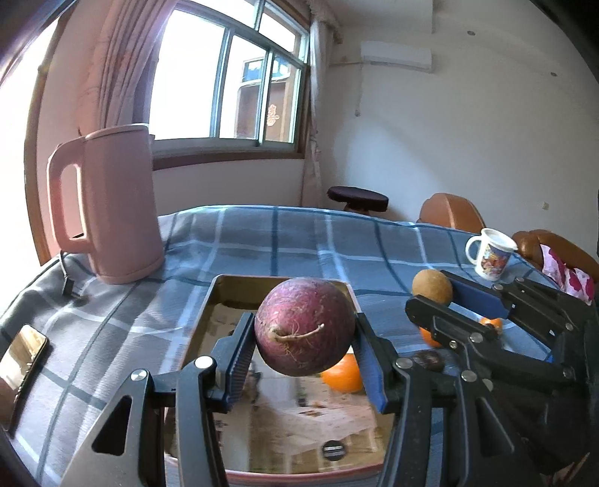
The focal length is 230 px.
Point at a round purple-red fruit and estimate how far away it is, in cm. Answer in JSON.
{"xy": [305, 325], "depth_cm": 8.9}
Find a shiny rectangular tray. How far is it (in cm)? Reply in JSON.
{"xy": [284, 415], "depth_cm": 15.1}
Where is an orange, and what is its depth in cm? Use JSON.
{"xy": [342, 372], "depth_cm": 16.4}
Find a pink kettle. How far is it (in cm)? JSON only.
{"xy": [112, 201], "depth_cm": 22.9}
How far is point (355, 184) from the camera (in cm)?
253.2
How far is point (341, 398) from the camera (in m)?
0.17
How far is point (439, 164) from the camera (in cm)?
201.2
